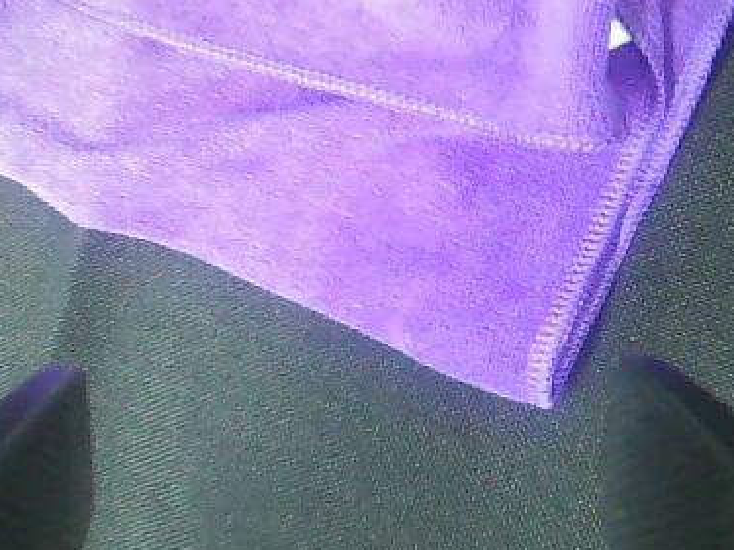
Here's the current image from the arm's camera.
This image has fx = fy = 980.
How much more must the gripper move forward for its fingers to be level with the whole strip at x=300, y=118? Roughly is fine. 16 cm
